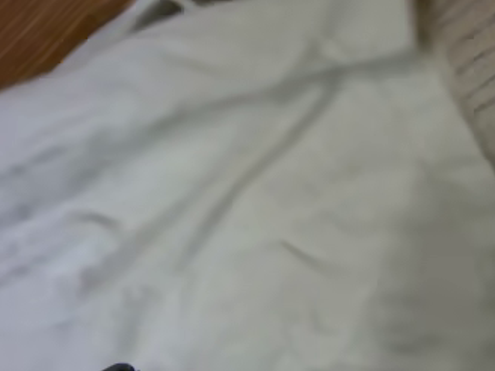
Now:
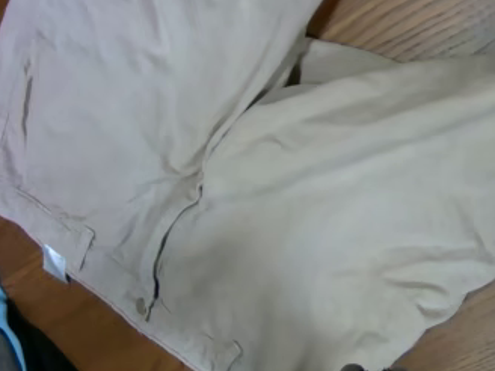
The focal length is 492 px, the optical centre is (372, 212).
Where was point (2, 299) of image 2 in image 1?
out of view
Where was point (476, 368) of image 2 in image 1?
out of view
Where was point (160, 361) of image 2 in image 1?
out of view
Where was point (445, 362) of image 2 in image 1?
out of view
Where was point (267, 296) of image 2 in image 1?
out of view
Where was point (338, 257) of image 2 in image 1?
out of view
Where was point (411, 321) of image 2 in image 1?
out of view
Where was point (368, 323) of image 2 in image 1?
out of view
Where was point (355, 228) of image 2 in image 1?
out of view
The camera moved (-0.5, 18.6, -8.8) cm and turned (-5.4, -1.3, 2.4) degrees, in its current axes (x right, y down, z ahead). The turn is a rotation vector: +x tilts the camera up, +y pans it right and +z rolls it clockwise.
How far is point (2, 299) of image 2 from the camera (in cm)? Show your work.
In image 1: out of view, so can't triangulate
Depth: about 55.4 cm
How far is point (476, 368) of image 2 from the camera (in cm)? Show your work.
In image 1: out of view, so can't triangulate
Depth: about 39.8 cm
